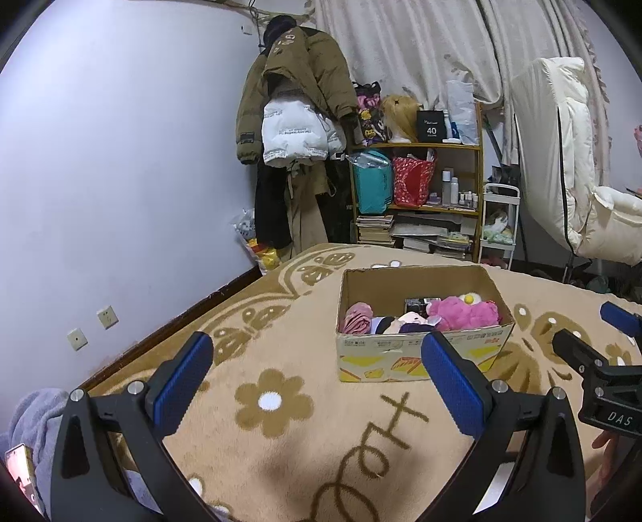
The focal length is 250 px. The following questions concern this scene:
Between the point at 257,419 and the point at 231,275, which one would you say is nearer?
the point at 257,419

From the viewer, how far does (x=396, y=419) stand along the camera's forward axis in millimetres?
269

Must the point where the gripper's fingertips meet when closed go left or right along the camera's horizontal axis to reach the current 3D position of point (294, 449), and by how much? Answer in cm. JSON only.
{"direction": "left", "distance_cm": 2.9}

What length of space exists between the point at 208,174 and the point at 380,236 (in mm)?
986

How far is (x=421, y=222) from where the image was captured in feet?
4.084

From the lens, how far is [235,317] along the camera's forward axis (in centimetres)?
50.9

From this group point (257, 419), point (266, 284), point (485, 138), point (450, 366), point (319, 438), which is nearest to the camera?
point (450, 366)

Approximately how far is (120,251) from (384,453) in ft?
3.933

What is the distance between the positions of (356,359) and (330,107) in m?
1.046

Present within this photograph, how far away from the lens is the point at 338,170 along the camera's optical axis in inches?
55.09

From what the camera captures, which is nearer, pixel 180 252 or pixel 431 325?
pixel 431 325

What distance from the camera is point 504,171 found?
855 mm

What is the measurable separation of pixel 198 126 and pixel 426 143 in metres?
1.159

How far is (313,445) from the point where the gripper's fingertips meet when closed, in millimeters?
226

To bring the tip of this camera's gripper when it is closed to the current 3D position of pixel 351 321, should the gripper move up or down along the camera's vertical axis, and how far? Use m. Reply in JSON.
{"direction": "down", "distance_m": 0.041}

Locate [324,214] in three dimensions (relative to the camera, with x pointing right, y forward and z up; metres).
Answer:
(0.039, 1.374, 0.267)

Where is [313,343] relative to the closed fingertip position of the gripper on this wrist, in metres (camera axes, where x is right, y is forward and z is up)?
(-0.008, 0.282, -0.104)

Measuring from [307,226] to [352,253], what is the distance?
2.217 feet

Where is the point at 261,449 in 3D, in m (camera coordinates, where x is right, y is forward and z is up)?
(-0.071, 0.241, -0.236)

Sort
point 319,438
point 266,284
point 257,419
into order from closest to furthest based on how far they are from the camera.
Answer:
point 319,438 → point 257,419 → point 266,284

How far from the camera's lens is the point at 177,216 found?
1.080 m

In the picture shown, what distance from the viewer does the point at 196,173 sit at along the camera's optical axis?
1113 mm

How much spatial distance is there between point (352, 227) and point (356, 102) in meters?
0.687

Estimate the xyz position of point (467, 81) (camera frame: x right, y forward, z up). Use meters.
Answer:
(0.760, 0.828, 0.916)

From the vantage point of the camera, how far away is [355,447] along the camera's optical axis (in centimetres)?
24.0

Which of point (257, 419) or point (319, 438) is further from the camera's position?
point (257, 419)

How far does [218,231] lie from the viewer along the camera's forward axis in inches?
50.75
